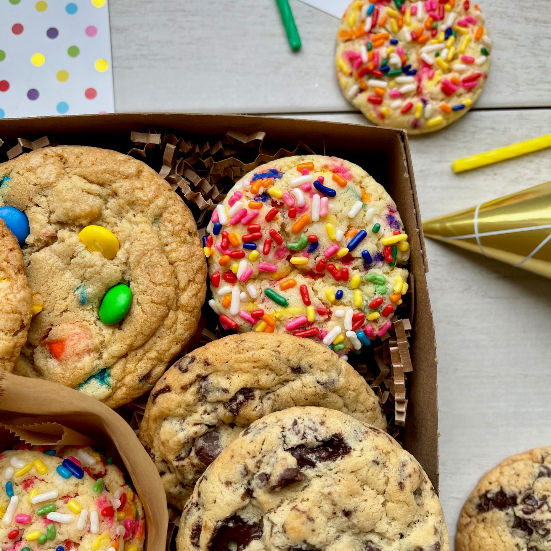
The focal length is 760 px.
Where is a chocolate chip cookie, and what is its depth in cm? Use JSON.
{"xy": [241, 399], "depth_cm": 22.9}
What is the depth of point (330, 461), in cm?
21.0
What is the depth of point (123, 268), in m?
0.240
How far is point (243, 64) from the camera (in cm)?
27.9
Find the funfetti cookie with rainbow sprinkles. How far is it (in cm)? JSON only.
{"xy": [307, 253], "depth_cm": 24.8}
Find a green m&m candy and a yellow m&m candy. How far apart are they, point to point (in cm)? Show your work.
Green m&m candy: at (115, 304), depth ≈ 23.6 cm
Yellow m&m candy: at (100, 241), depth ≈ 23.7 cm
Offset across the image ≈ 2.0 cm
Depth offset = 23.7 - 23.6 = 0.1 cm
Total distance = sqrt(offset across the image^2 + depth offset^2) = sqrt(2.0^2 + 0.1^2) = 2.0 cm
